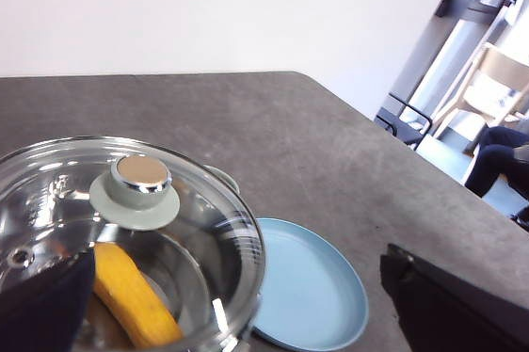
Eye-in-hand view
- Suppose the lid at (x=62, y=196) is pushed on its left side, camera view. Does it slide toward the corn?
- yes
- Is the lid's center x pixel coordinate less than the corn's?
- yes
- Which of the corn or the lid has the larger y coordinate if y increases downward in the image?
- the corn
